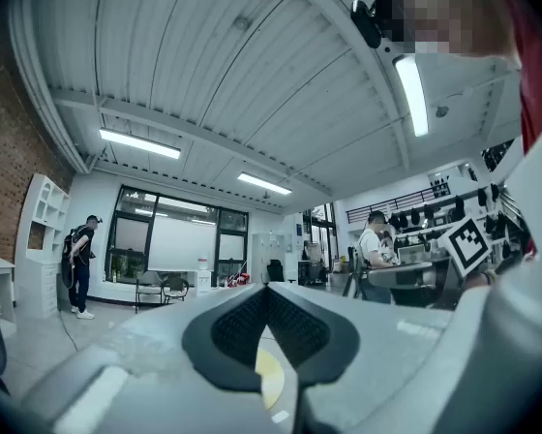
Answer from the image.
Question: what depth is the spot at (147, 102) at
[A] 1.11 meters [B] 1.56 meters
Answer: [A] 1.11 meters

Question: Camera distance of the spot at (376, 99)?
[A] 1.22 meters [B] 1.86 meters
Answer: [A] 1.22 meters

Question: Estimate the camera's range to the spot at (261, 235).
[A] 13.11 meters [B] 8.68 meters [C] 3.81 meters [D] 5.75 meters
Answer: [C] 3.81 meters

Question: Of the spot at (313, 151) and the spot at (139, 188), which one is farther from the camera?
[A] the spot at (313, 151) [B] the spot at (139, 188)
Answer: [B] the spot at (139, 188)

